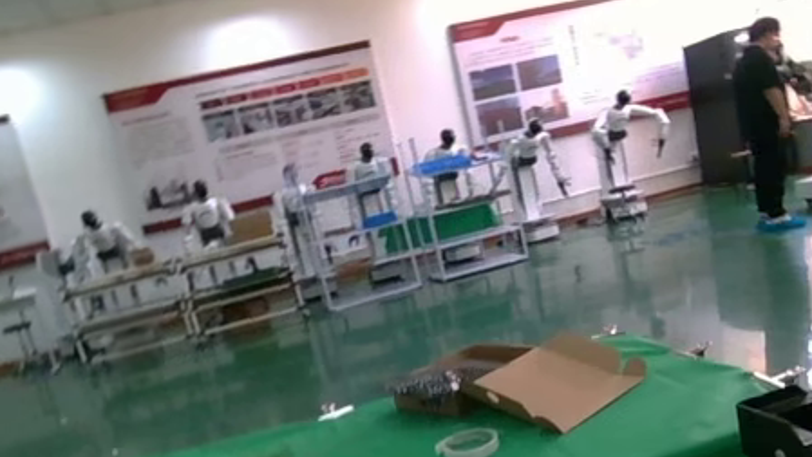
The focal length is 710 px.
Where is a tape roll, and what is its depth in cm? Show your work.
Pixel: (469, 447)
Edges: (438, 453), (499, 441)
Size in pixels = √((499 − 438)² + (453 − 441)²) = 62 px
True size ≈ 9.2 cm
Depth = focal length × true size ÷ size in pixels = 710 × 9.2 ÷ 62 = 105.4 cm
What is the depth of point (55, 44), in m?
6.956
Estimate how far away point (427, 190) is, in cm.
679.5
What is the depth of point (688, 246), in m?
5.644
